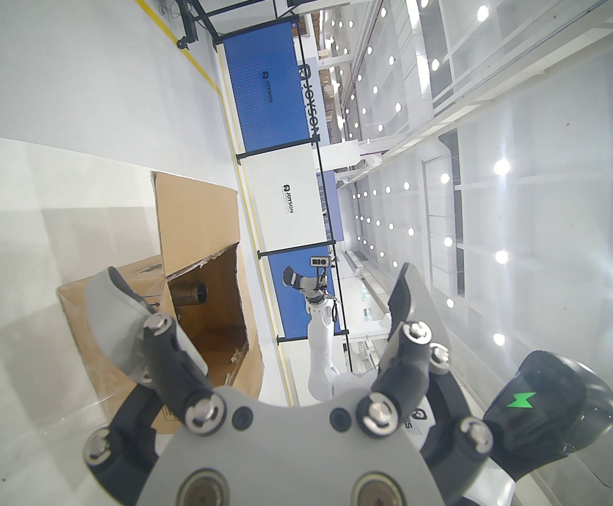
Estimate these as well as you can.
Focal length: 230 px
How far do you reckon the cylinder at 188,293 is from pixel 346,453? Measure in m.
Approximately 0.497 m.
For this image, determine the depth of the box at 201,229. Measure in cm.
Approximately 34.3 cm.
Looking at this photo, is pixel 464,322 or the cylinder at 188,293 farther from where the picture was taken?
Pixel 464,322.
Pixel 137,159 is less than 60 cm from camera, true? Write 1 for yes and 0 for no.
0
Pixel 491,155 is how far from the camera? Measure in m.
Approximately 3.832 m.
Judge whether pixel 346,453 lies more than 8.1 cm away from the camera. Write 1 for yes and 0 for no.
0
